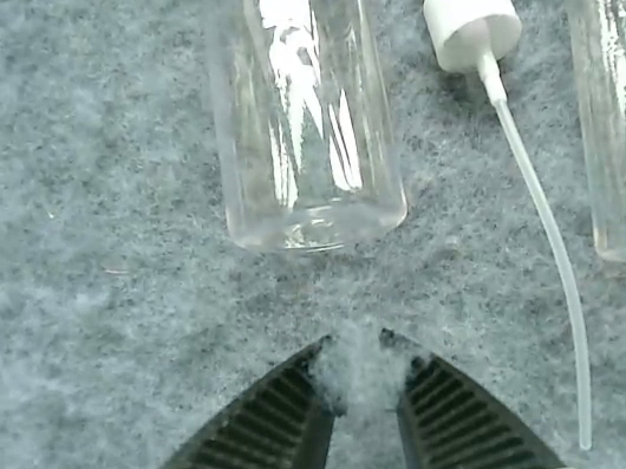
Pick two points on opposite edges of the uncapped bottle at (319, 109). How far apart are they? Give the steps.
True span: about 4.9 cm
Endpoints: (215, 123), (386, 101)
Apparent span = sqrt((386 - 215)^2 + (123 - 101)^2) = 172 px
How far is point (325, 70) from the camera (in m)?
0.129
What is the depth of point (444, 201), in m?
0.146
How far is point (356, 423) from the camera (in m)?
0.138
